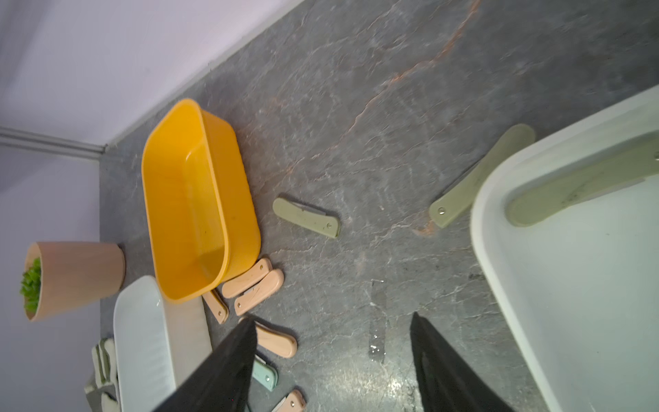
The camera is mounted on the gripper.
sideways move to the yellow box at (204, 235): left 20 centimeters
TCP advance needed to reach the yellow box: 24 centimeters
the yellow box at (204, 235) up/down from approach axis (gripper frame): down 12 centimeters
